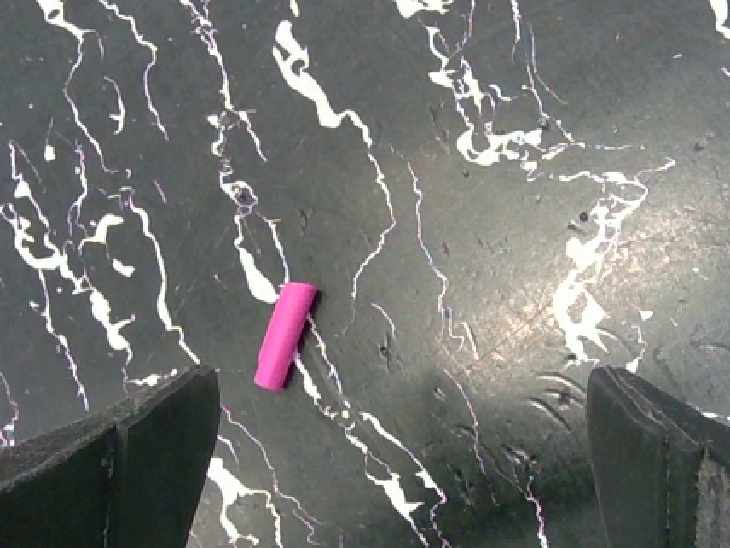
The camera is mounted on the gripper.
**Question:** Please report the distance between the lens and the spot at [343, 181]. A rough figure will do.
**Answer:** approximately 10 inches

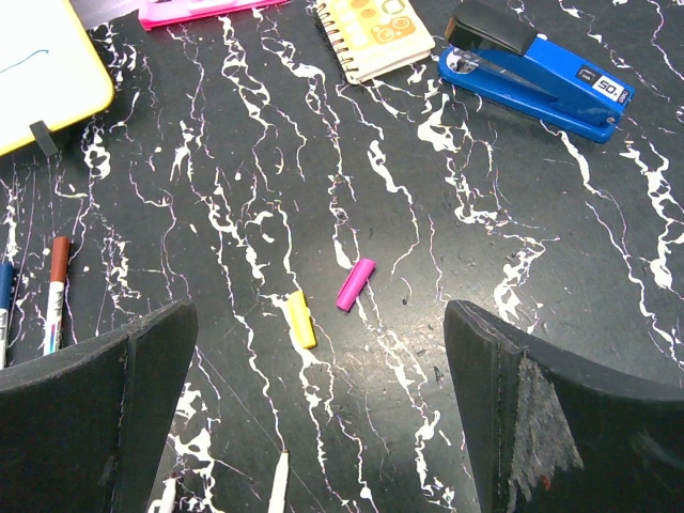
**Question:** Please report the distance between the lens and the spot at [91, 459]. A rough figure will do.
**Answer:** approximately 3 inches

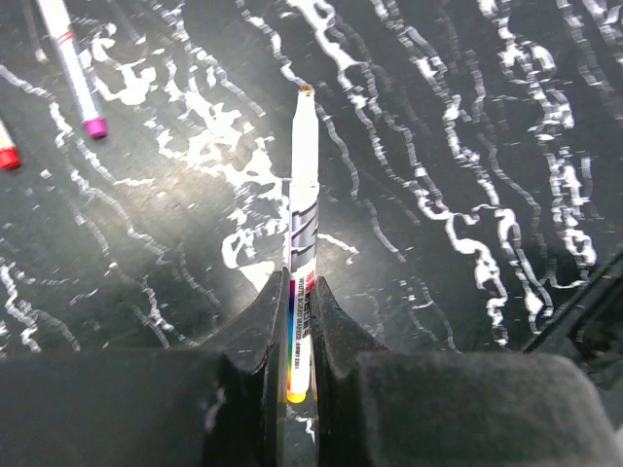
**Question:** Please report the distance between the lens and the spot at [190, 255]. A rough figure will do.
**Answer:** approximately 9 inches

